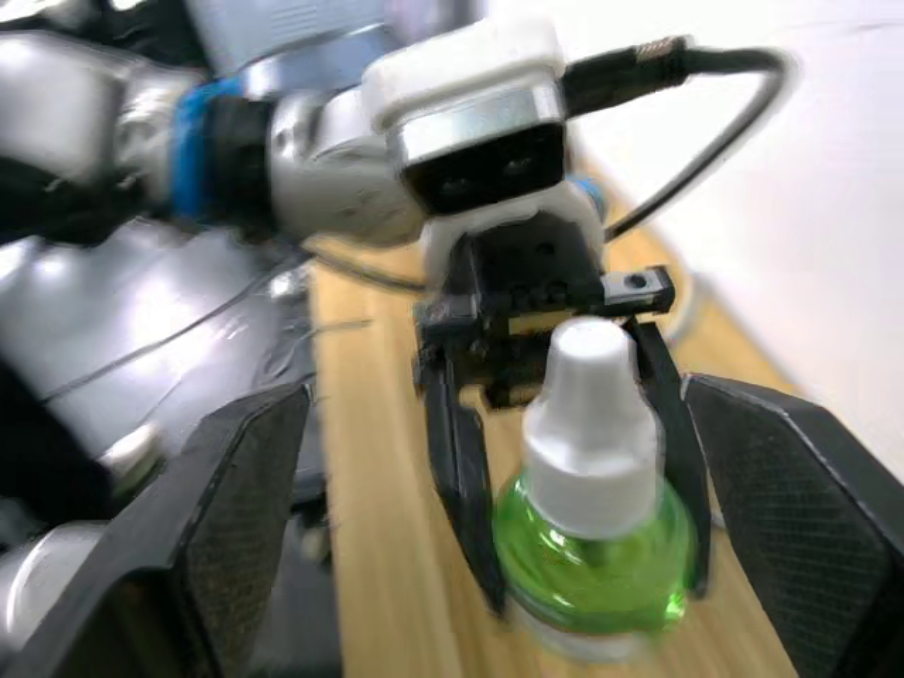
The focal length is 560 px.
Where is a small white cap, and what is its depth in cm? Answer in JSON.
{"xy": [591, 427], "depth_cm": 10.0}
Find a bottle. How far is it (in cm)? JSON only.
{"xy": [591, 526], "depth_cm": 11.0}
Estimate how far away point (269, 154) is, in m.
0.207
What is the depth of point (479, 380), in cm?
18.1
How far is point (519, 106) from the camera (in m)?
0.120
